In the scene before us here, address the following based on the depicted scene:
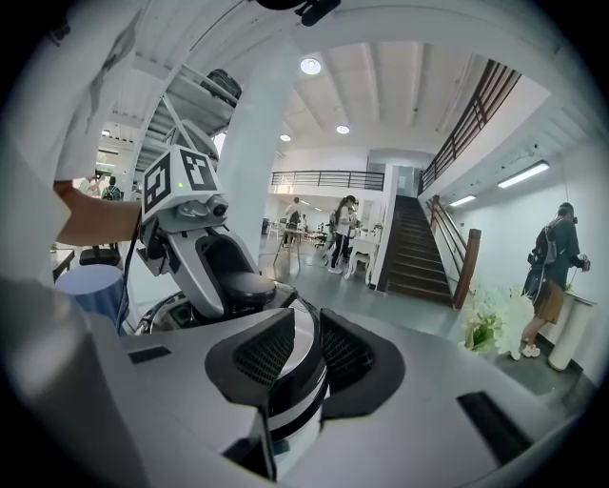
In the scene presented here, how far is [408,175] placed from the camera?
5154 millimetres

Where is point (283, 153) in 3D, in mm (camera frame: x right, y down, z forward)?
(-1231, -4383, 6893)

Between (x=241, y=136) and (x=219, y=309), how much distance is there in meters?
0.860

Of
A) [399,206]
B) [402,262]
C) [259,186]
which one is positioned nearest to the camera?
[259,186]

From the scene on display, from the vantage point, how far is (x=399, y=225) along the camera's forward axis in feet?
6.602

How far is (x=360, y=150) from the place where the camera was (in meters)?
5.710

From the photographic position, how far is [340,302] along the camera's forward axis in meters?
1.737

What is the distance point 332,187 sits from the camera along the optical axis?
6292mm

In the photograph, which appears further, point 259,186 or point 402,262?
point 402,262

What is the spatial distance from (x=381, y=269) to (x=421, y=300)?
0.872 meters

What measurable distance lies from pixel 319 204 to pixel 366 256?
4308 mm

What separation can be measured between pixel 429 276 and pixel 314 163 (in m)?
6.387

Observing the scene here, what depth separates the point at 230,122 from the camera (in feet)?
2.259

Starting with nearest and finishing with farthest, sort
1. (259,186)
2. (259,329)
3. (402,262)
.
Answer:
(259,329), (259,186), (402,262)

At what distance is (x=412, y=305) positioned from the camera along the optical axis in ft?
5.654

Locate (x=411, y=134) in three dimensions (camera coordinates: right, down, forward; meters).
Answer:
(4.500, -4.400, 4.565)

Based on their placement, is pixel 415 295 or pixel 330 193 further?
pixel 330 193

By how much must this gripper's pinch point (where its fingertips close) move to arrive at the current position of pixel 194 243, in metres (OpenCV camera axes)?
(-0.108, -0.047, 0.020)

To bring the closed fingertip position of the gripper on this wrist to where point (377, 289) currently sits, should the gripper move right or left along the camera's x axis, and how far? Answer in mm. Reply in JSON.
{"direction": "right", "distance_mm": 1168}

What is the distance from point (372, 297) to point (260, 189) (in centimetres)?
204.5

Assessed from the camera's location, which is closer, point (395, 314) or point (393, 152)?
point (395, 314)

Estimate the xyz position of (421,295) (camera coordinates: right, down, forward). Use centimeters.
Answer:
(193.7, 98.8, 196.1)

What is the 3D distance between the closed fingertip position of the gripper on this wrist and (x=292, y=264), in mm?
2909

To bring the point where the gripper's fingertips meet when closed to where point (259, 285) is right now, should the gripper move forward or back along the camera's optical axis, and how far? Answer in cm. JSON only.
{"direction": "forward", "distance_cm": 4.1}

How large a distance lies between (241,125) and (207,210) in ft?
2.685

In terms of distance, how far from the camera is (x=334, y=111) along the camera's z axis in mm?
4929

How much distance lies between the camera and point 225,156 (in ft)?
2.262
